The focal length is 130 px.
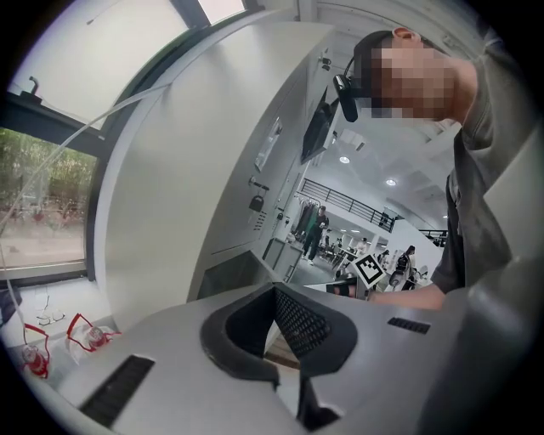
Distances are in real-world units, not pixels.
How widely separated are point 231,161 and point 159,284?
0.246m

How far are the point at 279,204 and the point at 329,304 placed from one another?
1.638ft

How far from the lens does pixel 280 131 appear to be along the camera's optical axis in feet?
0.771

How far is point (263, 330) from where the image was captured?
83 millimetres

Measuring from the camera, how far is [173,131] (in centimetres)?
19.1

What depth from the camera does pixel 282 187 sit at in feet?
1.568

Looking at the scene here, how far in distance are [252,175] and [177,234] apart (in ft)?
0.507

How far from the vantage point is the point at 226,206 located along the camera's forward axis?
18.1 cm

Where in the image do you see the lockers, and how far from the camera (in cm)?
(212,171), 16.3 cm

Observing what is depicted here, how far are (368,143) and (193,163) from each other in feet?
18.823

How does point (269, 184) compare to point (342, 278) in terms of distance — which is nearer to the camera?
point (342, 278)

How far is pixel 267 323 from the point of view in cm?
8.9

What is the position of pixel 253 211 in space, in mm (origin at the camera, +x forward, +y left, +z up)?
(298, 40, 15)

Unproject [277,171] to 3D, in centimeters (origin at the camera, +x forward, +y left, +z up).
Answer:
(33.4, -1.8, 12.8)

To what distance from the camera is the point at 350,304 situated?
2.47 inches

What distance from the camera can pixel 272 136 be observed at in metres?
0.216

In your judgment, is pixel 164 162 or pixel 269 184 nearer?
pixel 164 162

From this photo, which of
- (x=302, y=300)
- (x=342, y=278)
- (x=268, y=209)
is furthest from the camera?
(x=268, y=209)
